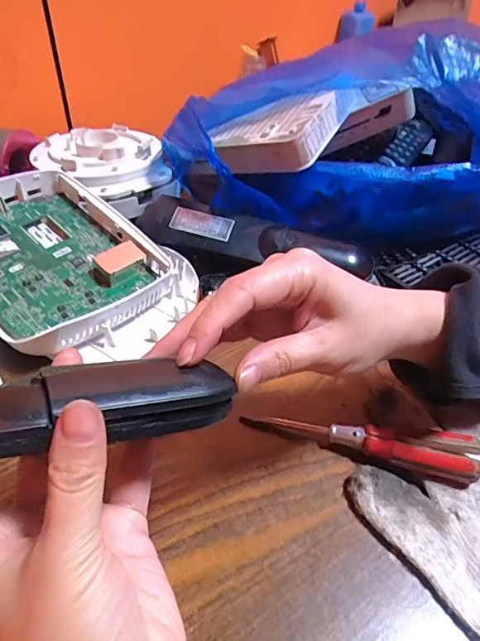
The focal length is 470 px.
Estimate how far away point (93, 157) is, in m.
0.48
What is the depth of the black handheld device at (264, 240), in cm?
40.6
